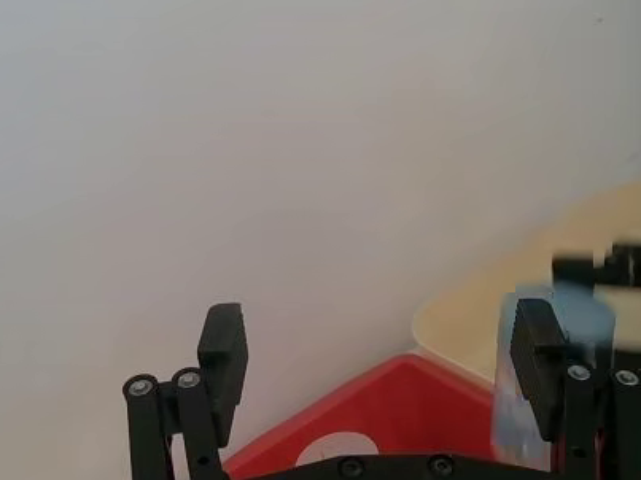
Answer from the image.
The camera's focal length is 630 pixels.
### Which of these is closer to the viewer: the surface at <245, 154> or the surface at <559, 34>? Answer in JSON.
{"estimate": "surface at <245, 154>"}

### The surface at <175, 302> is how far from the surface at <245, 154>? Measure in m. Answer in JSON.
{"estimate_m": 0.11}

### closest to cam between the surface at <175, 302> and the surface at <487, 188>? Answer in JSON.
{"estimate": "surface at <175, 302>"}

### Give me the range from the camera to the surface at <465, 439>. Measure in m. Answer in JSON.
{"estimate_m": 0.41}

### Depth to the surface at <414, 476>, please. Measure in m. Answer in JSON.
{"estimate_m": 0.11}

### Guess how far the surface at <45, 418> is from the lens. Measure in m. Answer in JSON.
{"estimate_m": 0.42}

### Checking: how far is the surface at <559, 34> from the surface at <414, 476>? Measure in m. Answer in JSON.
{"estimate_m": 0.57}

